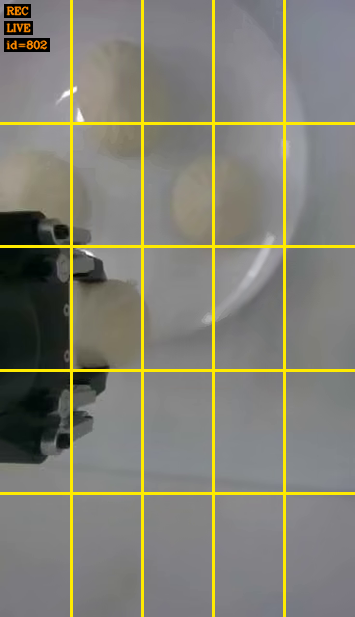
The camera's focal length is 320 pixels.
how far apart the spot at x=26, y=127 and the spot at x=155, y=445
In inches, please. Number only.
15.4
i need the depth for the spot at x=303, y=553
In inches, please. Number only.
17.4
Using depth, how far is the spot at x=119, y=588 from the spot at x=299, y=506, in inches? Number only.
11.7
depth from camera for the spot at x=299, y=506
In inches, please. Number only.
17.2
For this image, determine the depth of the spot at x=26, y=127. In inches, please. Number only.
11.4
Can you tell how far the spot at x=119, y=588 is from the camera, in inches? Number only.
18.7
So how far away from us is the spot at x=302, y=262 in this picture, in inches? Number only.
13.0
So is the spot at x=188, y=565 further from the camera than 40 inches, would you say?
No
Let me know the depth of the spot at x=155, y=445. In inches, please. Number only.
16.7
